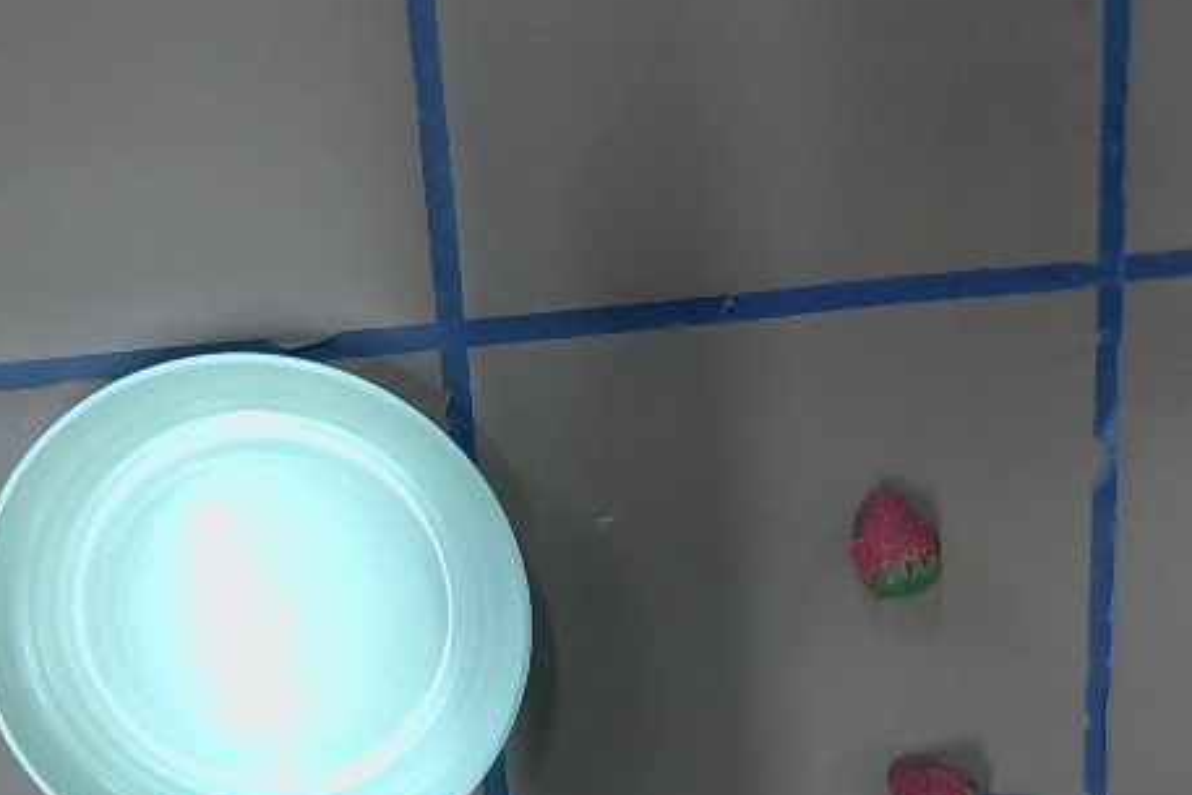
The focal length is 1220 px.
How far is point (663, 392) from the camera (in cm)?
44.6
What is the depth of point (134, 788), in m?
0.46
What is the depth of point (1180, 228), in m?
0.44
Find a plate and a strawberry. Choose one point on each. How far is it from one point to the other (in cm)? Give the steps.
Plate: at (254, 582), depth ≈ 45.2 cm
Strawberry: at (895, 543), depth ≈ 44.0 cm
Difference across the image ≈ 23.4 cm
Depth difference = 45.2 - 44.0 = 1.2 cm
Straight-line distance = sqrt(difference across the image^2 + depth difference^2) = sqrt(23.4^2 + 1.2^2) = 23.4 cm
